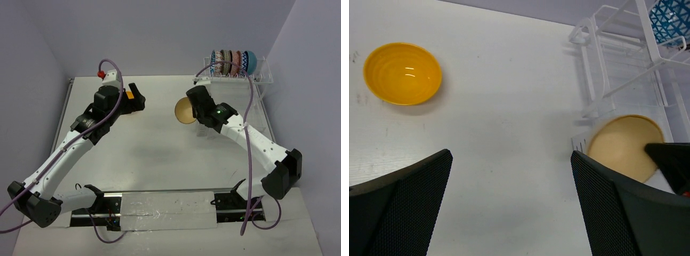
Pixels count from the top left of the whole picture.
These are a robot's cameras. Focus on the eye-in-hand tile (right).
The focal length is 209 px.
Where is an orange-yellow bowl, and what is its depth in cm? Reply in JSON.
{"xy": [402, 73], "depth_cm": 40.1}
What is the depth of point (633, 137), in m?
0.292
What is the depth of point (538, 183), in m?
0.466
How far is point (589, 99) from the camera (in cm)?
58.6
